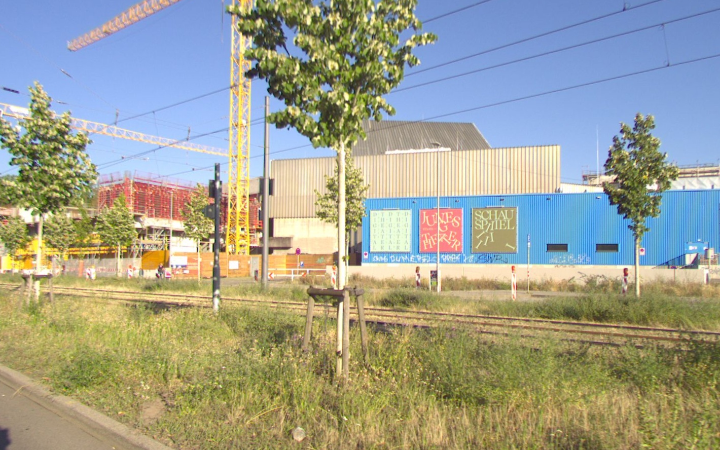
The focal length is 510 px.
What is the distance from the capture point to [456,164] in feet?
232

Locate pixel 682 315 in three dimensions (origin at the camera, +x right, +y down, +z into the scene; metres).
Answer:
(7.77, 2.12, 11.87)

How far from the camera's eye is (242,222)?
73249 millimetres

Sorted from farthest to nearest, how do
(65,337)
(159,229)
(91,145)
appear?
(159,229) → (91,145) → (65,337)

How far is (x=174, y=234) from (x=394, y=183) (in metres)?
31.4

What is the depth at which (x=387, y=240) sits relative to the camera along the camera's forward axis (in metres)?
52.5

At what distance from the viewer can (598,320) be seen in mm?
12698

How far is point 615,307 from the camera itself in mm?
12282

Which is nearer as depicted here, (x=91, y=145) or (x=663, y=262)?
(x=91, y=145)

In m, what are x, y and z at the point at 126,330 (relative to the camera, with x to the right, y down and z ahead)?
(-4.82, 2.14, 10.53)

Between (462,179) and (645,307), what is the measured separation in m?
59.5

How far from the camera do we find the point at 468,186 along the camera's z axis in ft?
230

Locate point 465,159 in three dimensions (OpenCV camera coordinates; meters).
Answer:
(14.78, -8.74, 70.36)

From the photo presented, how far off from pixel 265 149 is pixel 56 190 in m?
13.6

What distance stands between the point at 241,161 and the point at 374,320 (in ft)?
211

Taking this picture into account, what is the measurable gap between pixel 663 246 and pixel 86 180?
46.5m

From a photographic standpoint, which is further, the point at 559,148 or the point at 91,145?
the point at 559,148

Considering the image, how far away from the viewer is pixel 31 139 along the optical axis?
1334cm

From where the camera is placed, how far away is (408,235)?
5187 cm

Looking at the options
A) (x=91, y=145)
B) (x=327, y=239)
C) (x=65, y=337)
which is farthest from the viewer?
(x=327, y=239)

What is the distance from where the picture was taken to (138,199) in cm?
6552

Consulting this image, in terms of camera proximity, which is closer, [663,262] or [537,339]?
[537,339]

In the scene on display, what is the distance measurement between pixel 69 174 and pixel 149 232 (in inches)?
2250
